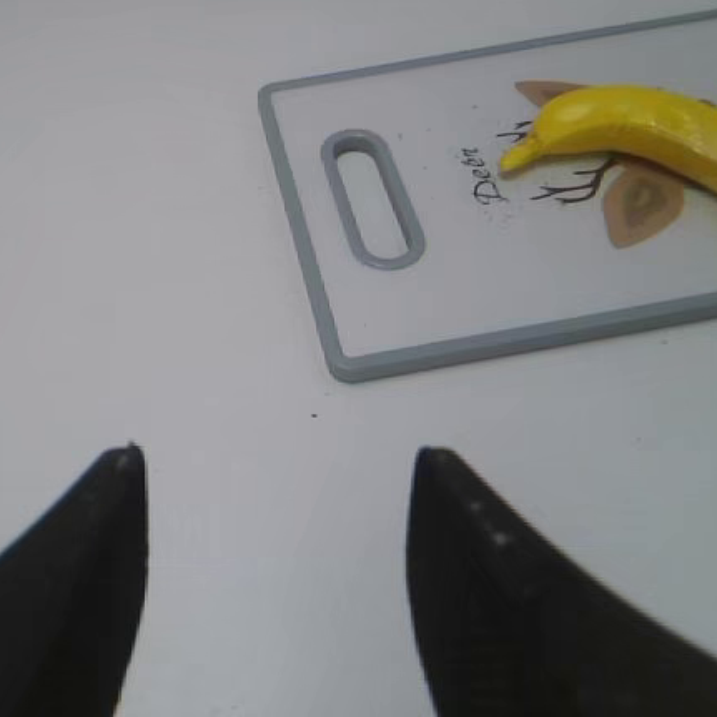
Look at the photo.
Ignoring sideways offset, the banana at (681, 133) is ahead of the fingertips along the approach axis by 330 mm.
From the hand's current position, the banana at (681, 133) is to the right.
